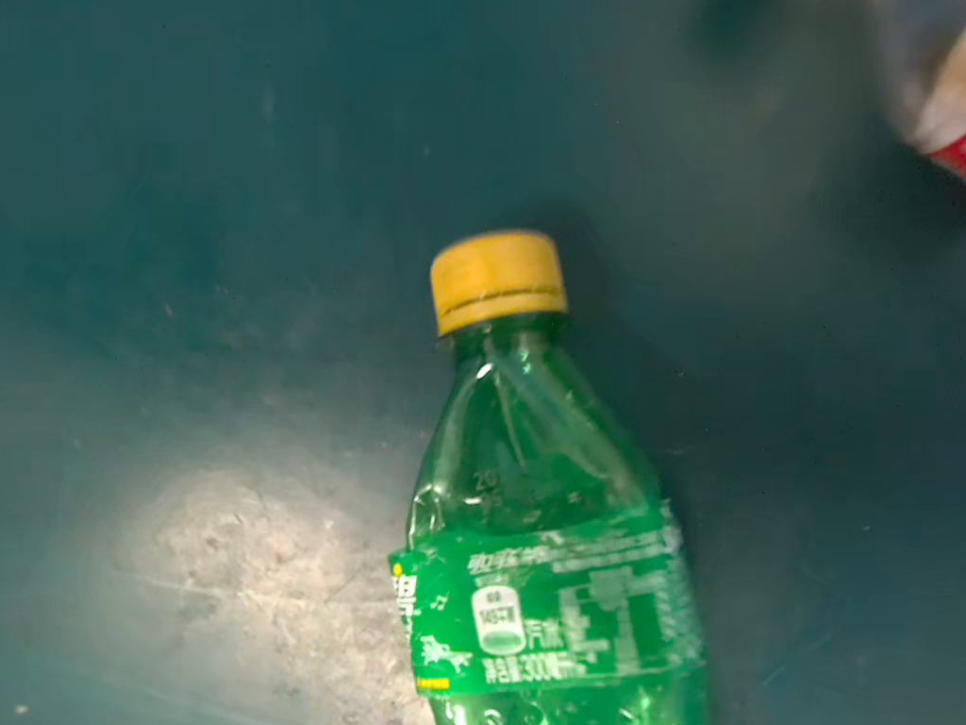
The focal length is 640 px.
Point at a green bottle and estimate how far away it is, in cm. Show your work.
Position in the image: (541, 577)
Endpoints: (415, 668), (693, 604)
Span in the image = √((693 - 415)² + (668 - 604)²) = 285 px
Actual span ≈ 6.3 cm
Distance = focal length × actual span / span in the image = 640 × 6.3 / 285 = 14.1 cm
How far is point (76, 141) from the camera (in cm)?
16.0
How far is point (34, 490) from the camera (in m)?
0.17
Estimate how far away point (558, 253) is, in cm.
16.2
